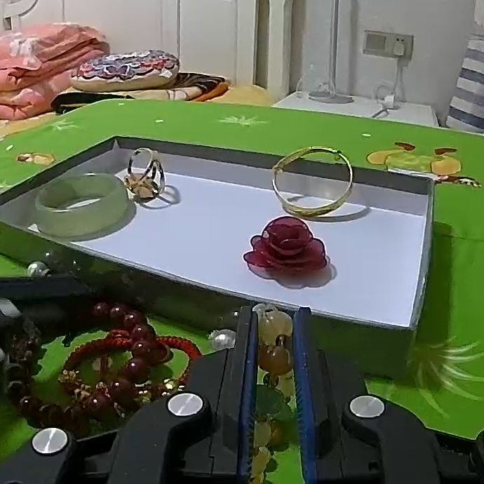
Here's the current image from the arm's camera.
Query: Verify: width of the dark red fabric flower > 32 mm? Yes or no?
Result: yes
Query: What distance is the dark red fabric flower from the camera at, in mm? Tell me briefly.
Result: In camera coordinates, the dark red fabric flower has a depth of 244 mm.
